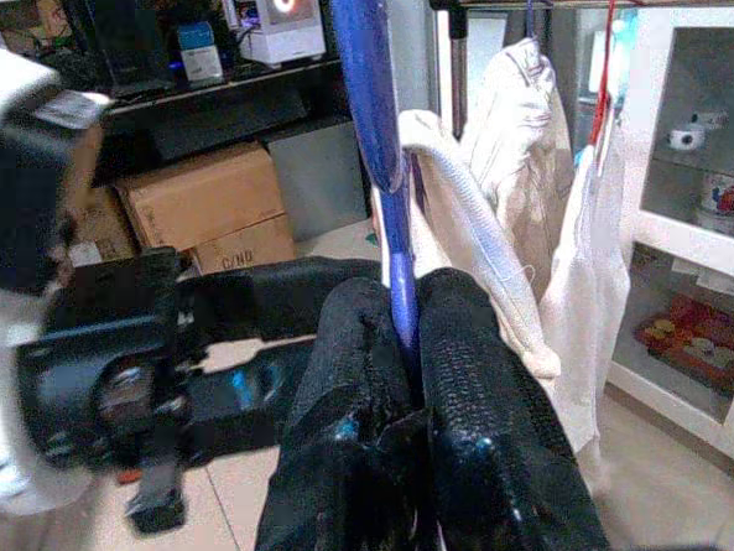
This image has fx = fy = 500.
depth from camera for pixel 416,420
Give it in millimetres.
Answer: That's 65 mm.
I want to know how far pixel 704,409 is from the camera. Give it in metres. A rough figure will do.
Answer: The camera is 0.93 m from pixel 704,409.
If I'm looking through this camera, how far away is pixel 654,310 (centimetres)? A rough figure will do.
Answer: Around 102 cm.
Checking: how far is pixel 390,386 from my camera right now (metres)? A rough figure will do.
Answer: Maybe 0.07 m.
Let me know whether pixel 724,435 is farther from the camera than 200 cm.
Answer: No
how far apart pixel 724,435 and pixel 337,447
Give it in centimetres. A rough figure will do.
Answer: approx 109 cm
